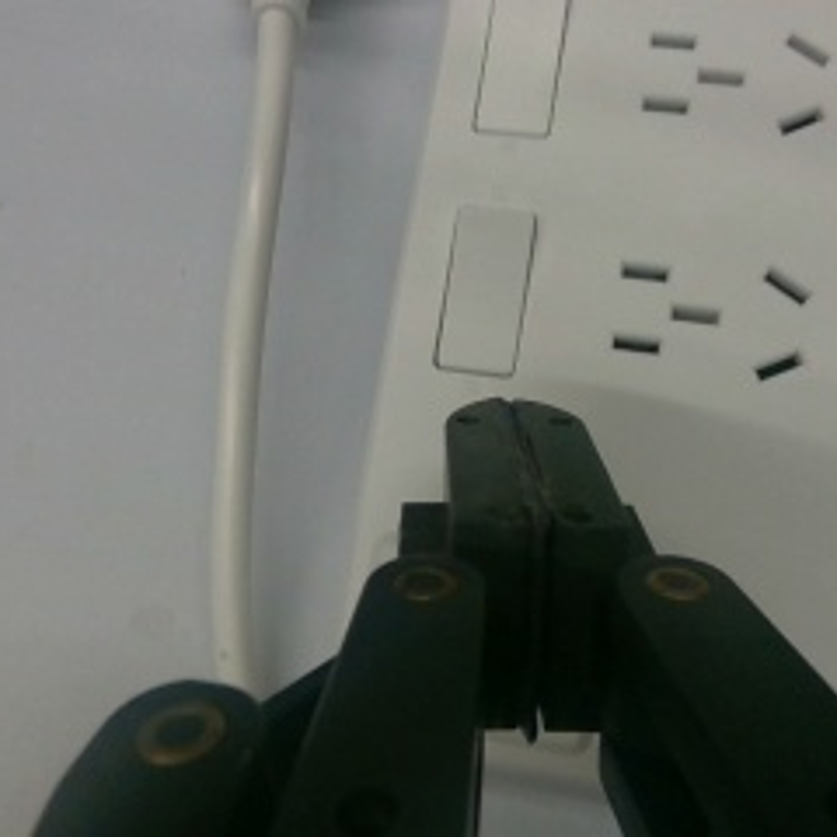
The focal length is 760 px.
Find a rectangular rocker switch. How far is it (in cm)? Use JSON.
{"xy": [483, 287], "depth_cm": 12.9}
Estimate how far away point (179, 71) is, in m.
0.17
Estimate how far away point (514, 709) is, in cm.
7.8
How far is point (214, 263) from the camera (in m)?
0.16
